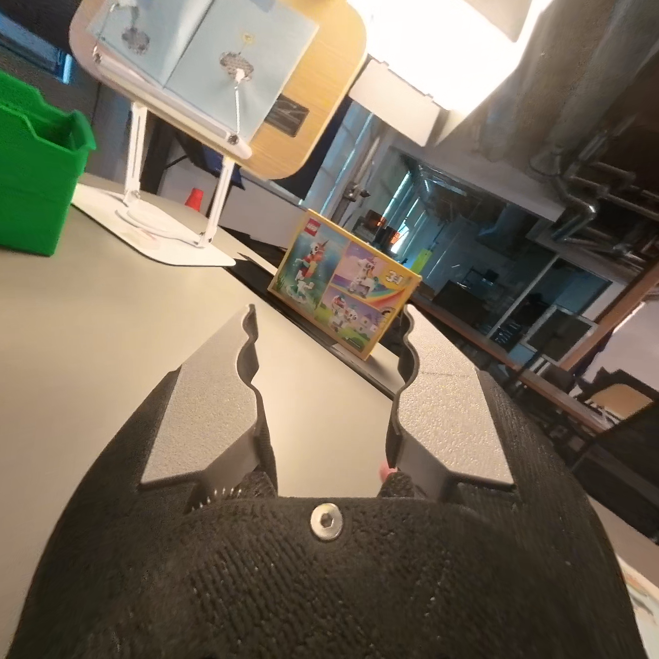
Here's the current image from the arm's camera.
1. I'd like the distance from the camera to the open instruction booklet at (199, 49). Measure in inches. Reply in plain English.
The open instruction booklet at (199, 49) sits about 13.5 inches away.
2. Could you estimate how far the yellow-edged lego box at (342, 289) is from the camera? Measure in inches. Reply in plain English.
The yellow-edged lego box at (342, 289) sits about 15.8 inches away.
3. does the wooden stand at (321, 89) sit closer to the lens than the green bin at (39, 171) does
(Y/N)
N
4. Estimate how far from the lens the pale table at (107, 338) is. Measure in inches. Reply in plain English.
7.7 inches or so.
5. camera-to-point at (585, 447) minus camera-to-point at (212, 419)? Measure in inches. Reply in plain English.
Looks like 56.1 inches.
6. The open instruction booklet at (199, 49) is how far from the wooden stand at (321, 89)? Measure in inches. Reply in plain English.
Just about 6.2 inches.
